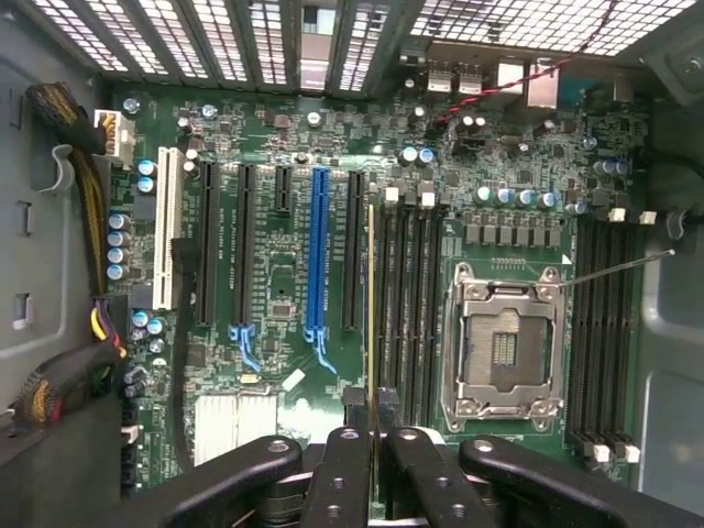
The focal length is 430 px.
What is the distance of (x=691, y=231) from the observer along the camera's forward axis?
0.815 feet

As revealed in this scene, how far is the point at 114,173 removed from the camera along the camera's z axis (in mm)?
238

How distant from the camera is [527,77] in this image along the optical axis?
211mm

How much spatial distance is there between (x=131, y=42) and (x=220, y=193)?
8.3cm

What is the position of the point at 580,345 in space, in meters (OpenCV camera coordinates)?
(0.143, 0.048, 0.268)

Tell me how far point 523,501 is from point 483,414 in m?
0.176

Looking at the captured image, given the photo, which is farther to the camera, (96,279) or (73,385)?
(96,279)

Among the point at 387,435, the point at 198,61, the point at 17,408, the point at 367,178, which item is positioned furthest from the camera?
the point at 367,178

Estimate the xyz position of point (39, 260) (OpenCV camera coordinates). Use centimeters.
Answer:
(-13.8, -0.4, 19.0)

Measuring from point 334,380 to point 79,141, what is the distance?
0.574ft

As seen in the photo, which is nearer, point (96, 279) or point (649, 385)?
point (96, 279)

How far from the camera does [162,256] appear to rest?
0.749ft

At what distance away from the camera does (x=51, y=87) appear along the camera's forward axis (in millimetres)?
172

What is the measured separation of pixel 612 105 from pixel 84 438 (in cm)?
32.2

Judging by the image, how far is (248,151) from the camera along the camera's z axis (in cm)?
24.6

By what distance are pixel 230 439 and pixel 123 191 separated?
150mm

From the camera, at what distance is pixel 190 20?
17.3cm

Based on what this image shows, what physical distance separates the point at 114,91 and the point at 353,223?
151 mm

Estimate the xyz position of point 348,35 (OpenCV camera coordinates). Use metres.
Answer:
(-0.001, -0.098, 0.181)

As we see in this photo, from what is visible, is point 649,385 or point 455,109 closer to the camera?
point 455,109

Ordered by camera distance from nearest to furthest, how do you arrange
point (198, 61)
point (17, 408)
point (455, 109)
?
point (17, 408) < point (198, 61) < point (455, 109)

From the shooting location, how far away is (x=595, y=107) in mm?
259

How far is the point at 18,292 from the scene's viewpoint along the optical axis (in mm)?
177
